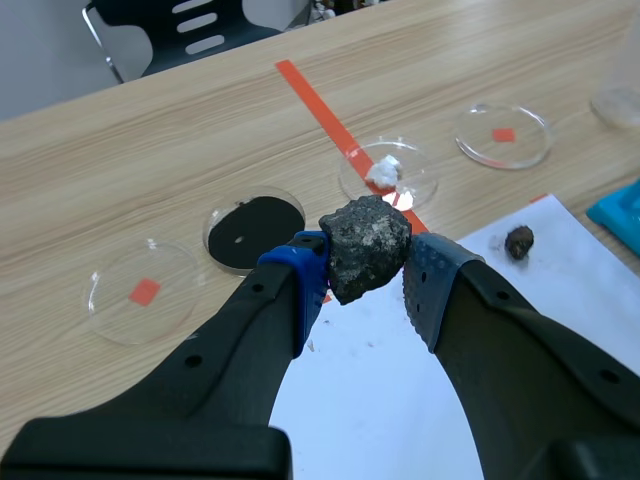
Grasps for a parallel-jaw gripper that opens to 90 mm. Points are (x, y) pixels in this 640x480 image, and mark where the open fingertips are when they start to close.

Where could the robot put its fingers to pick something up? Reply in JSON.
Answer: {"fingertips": [[492, 249], [539, 245]]}

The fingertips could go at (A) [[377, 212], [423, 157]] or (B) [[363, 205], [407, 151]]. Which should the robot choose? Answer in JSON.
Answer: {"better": "B", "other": "slips"}

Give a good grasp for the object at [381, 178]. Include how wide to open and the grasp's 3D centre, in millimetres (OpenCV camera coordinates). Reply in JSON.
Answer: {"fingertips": [[356, 172], [409, 177]], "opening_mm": 49, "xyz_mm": [55, -67, 365]}

